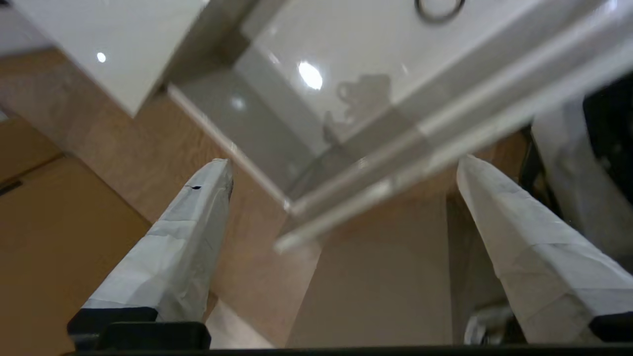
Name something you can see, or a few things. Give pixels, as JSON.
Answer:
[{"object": "cabinet drawer", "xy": [346, 198]}]

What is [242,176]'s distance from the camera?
1227mm

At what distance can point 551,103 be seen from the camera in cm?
28.4

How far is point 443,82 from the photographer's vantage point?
0.48m

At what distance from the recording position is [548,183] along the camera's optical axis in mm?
705

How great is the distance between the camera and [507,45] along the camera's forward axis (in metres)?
0.41

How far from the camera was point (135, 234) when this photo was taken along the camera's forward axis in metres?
1.59

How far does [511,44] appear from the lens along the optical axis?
0.41 m

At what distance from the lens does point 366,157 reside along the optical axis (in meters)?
0.44

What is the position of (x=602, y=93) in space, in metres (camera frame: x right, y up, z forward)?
(0.511, 0.160, 0.567)
